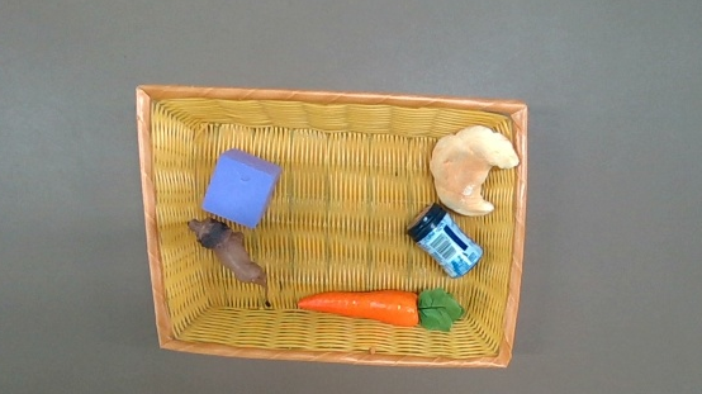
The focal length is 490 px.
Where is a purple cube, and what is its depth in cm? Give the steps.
Position in the image: (245, 179)
Edge pixels: (229, 218), (253, 155)
Apparent size = √((253 - 229)² + (218 - 155)²) = 67 px
Real size ≈ 7.1 cm
Depth = focal length · real size / apparent size = 490 · 7.1 / 67 = 51.9 cm
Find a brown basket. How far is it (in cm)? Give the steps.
Position in the image: (351, 151)
Edge pixels: (146, 219), (523, 234)
Apparent size = √((523 - 146)² + (234 - 219)²) = 377 px
Real size ≈ 39.2 cm
Depth = focal length · real size / apparent size = 490 · 39.2 / 377 = 50.9 cm
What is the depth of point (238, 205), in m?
0.507
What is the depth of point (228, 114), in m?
0.514
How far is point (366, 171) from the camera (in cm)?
55.4
